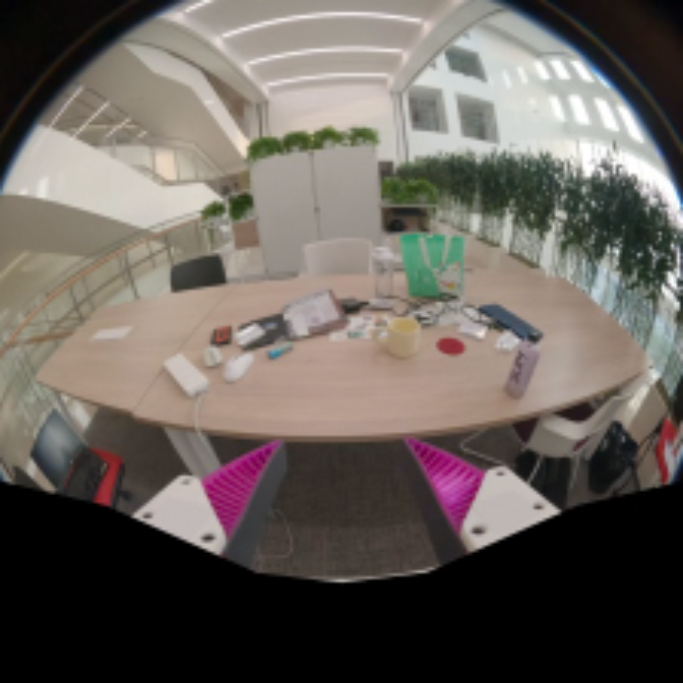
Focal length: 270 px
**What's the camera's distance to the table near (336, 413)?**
The table near (336, 413) sits about 600 mm away.

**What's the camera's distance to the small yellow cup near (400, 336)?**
The small yellow cup near (400, 336) sits about 727 mm away.

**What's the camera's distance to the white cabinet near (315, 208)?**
The white cabinet near (315, 208) sits about 3041 mm away.

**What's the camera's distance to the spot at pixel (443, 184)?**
The spot at pixel (443, 184) sits about 4316 mm away.

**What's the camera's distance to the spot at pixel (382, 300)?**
The spot at pixel (382, 300) sits about 1051 mm away.

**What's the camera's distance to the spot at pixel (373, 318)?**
The spot at pixel (373, 318) sits about 961 mm away.

